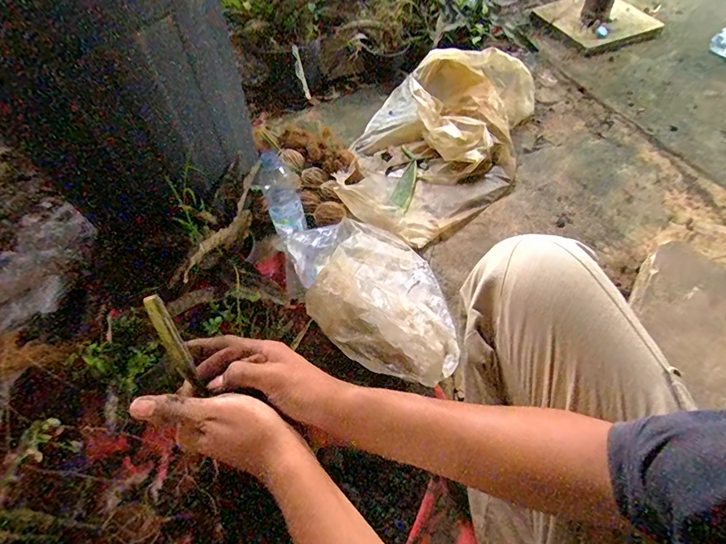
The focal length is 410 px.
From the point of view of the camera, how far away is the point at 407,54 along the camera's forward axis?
1.21 m

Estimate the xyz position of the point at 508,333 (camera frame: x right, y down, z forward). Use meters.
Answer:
(0.136, 0.057, 0.376)

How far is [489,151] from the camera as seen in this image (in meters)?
0.97

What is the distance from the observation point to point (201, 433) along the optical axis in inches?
11.51

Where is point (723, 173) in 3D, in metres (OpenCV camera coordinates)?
(0.834, -0.227, 0.922)

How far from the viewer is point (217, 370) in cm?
32.3

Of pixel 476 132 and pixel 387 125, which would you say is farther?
pixel 387 125

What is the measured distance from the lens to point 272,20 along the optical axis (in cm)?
110.8

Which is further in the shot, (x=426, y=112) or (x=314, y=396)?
(x=426, y=112)

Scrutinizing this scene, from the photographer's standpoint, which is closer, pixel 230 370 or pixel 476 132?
pixel 230 370

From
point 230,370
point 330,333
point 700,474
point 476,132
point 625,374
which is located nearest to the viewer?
point 700,474

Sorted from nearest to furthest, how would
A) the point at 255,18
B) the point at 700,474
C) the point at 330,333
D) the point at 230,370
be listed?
the point at 700,474 < the point at 230,370 < the point at 330,333 < the point at 255,18

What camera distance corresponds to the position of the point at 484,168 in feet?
3.15

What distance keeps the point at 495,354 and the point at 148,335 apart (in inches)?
22.07

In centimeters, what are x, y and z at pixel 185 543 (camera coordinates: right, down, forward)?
(-25.6, 39.4, 60.2)

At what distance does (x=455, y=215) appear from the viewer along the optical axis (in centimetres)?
90.0

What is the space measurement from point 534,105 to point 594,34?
432 millimetres

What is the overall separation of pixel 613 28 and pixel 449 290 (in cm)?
114.4

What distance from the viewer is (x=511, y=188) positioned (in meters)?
0.94

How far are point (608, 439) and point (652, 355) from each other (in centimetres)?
10.6

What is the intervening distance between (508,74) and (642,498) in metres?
1.04

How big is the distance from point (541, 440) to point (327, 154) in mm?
823

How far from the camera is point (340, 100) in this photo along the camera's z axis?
114.6 cm
